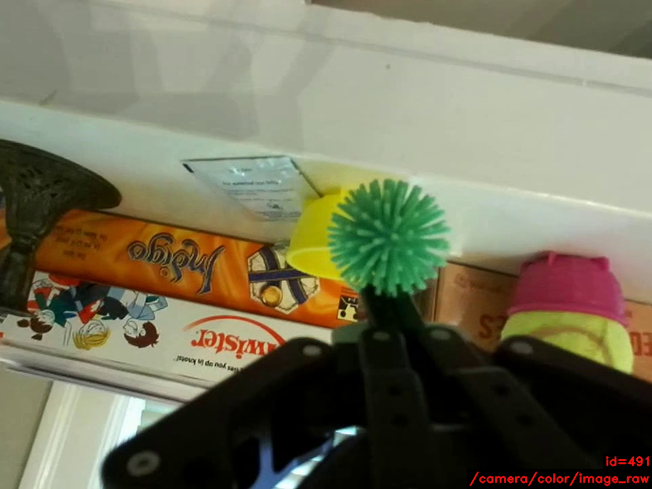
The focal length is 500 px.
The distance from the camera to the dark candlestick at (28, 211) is 29 cm.
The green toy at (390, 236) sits 15 cm from the camera.
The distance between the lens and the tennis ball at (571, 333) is 26 cm.
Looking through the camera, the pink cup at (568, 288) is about 27 cm away.
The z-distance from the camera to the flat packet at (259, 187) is 26 cm.
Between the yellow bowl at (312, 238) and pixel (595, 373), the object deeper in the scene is the yellow bowl at (312, 238).
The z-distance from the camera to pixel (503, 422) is 9 cm.
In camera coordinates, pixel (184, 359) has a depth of 32 cm.
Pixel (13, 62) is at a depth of 23 cm.
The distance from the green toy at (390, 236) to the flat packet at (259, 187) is 12 cm.
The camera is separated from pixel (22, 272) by 29 cm.
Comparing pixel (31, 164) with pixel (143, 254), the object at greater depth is pixel (143, 254).
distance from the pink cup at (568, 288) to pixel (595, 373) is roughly 17 cm
